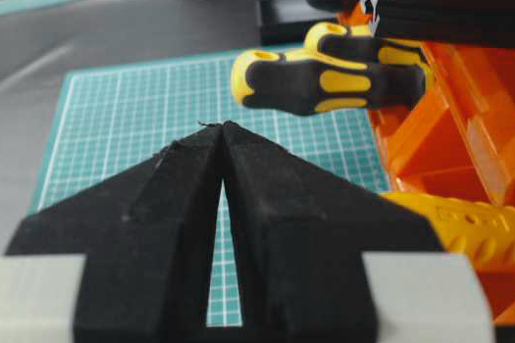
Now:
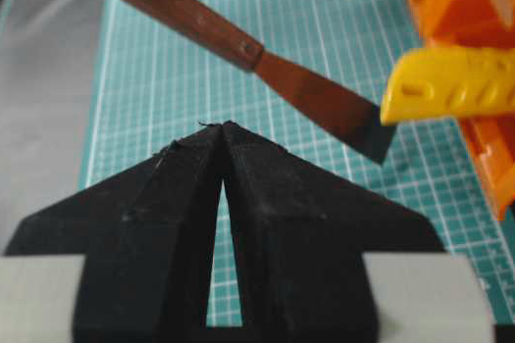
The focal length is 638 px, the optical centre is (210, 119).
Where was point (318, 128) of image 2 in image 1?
hidden
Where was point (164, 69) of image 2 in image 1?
[117, 159]
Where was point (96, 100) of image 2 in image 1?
[42, 185]
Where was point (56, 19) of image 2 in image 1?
[10, 94]
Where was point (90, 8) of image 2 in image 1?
[47, 87]
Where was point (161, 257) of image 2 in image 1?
on the gripper
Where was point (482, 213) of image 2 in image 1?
out of view
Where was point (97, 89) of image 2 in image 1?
[44, 173]
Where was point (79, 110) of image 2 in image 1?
[23, 193]
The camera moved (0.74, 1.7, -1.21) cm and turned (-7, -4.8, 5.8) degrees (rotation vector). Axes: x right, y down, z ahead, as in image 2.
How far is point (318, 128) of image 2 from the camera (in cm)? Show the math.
In image 1: hidden, so can't triangulate
Depth ≈ 45.4 cm
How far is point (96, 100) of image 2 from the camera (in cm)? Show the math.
In image 1: (42, 185)
Lens distortion: small
With the camera's turn undone = (42, 185) rotated by (7, 4.8, -5.8) degrees = (102, 120)
Shift in y = 120 − 100 = 20 px
Pixels from centre = 120 − 119 = 1 px
Depth = (focal length × move down − pixels from centre × move ahead) ÷ shift = (638 × 1.7 − 1 × (-1.21)) ÷ 20 = (1084.6 − (-1.21)) ÷ 20 = 1085.81 ÷ 20 = 54.3 cm
